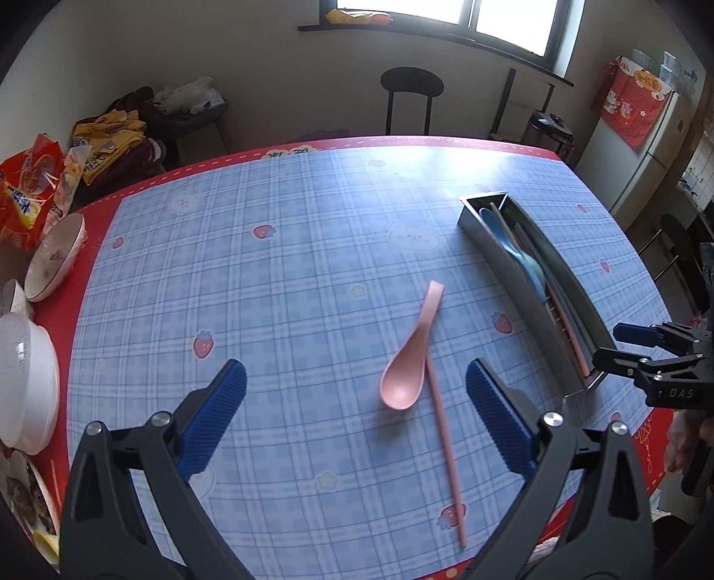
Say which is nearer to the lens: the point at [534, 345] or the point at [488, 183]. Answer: the point at [534, 345]
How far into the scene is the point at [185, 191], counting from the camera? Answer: 38.4 centimetres
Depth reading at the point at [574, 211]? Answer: 41.8 centimetres
